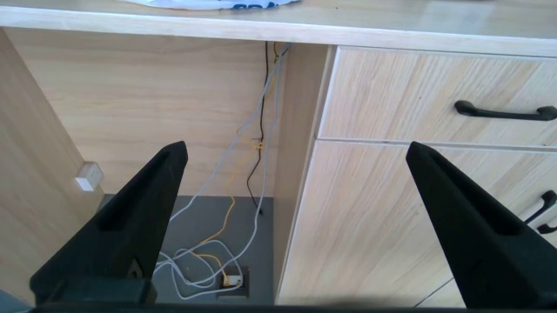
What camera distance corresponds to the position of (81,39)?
0.79m

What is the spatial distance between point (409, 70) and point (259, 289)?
38.95 inches

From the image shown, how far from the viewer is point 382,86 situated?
28.9 centimetres

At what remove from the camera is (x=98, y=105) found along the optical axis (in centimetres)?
94.9

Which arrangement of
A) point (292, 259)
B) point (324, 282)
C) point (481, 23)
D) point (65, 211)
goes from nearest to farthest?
point (481, 23) < point (292, 259) < point (324, 282) < point (65, 211)

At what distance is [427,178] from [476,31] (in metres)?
0.24

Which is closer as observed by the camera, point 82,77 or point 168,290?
point 82,77

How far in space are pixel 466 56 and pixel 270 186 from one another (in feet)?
3.36

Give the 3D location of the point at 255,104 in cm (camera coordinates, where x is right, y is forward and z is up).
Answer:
(-8.2, 94.6, 19.1)

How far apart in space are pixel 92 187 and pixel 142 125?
0.34m

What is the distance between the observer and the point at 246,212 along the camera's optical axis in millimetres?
1252

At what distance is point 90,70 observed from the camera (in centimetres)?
85.9

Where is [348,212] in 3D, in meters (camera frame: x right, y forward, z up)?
(0.110, 0.469, -0.079)

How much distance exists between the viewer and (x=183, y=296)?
1.04 m

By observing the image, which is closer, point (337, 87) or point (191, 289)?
point (337, 87)

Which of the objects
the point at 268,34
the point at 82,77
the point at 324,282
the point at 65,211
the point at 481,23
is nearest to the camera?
the point at 268,34

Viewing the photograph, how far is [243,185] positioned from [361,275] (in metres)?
0.68

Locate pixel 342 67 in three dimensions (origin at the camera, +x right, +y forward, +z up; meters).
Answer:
(0.060, 0.281, 0.093)

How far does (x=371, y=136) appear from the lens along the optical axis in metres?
0.34

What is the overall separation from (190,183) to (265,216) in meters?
0.35

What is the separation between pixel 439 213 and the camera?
10.7cm

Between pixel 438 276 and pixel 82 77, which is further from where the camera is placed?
pixel 82 77

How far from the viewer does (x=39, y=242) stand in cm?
90.7
